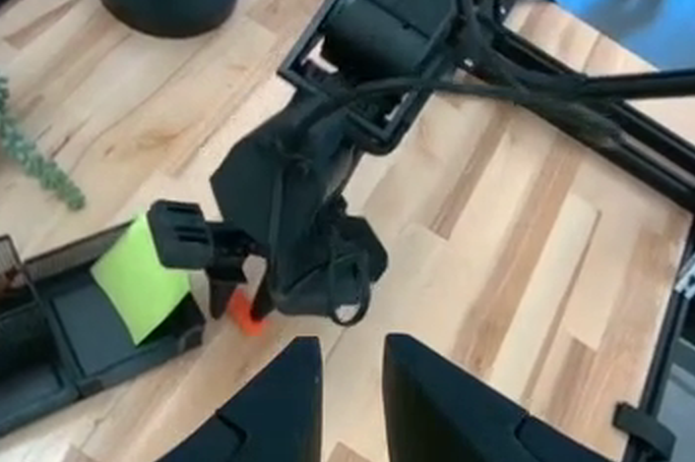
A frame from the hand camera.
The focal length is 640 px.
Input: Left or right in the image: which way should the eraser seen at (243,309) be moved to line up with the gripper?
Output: right
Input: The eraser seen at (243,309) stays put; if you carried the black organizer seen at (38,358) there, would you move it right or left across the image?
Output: right
